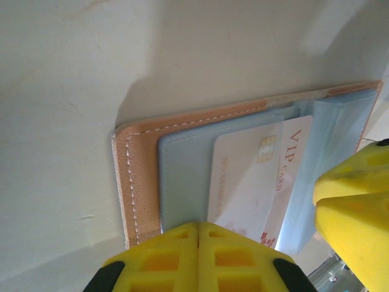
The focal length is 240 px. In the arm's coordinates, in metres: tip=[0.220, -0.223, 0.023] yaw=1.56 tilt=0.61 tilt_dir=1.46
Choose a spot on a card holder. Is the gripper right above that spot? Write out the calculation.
Card holder: pixel (137, 176)
Spot straight below the gripper: (186, 220)
Gap right in the image ≈ -0.018 m
Gap up in the image ≈ 0.033 m
Image right, in the arm's axes = (cos(yaw), sin(yaw)) = (cos(1.56), sin(1.56)) = (0.011, 1.000)
Image up, in the arm's axes = (-sin(yaw), cos(yaw)) = (-1.000, 0.011)
Move = gap right · image right + gap up · image up = -0.018 · (0.011, 1.000) + 0.033 · (-1.000, 0.011) = (-0.033, -0.018) m
New position = tip + move = (0.220, -0.223) + (-0.033, -0.018) = (0.187, -0.241) m
Length of the move = √((-0.033)² + (-0.018)²) = 0.038 m
Lined up (within 0.02 m)? 0.038 ≥ 0.02, so no
